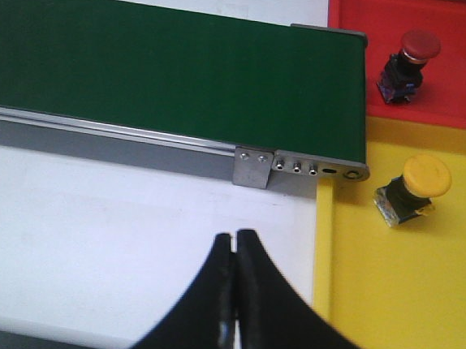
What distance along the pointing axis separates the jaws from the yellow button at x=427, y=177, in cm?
20.0 cm.

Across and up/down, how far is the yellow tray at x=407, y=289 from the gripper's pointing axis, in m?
0.147 m right, 0.162 m down.

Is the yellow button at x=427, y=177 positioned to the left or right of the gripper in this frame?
Right.

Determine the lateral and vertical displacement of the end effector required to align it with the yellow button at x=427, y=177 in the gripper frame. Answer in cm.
15.2 cm right, 6.1 cm down.

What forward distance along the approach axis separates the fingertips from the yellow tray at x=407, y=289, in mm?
189 mm.

